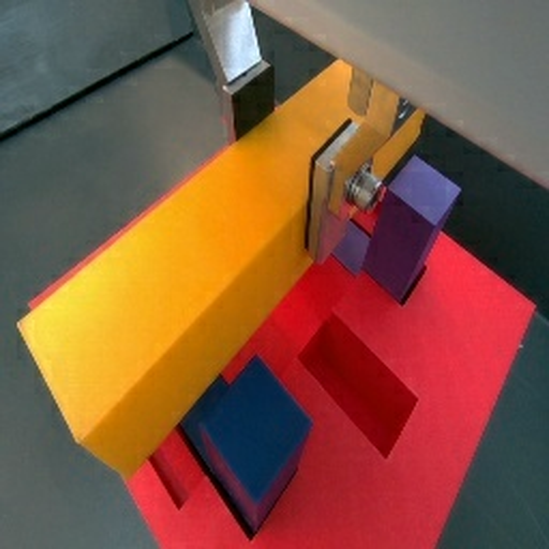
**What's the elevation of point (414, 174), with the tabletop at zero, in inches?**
4.3 in

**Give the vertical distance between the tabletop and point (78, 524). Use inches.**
0.0 in

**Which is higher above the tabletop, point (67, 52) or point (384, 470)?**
point (384, 470)

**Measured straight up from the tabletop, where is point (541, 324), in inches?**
0.0 in

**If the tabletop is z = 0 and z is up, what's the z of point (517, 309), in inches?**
2.2 in

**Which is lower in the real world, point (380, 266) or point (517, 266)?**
point (517, 266)

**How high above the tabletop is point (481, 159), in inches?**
2.6 in

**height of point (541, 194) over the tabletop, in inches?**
2.7 in

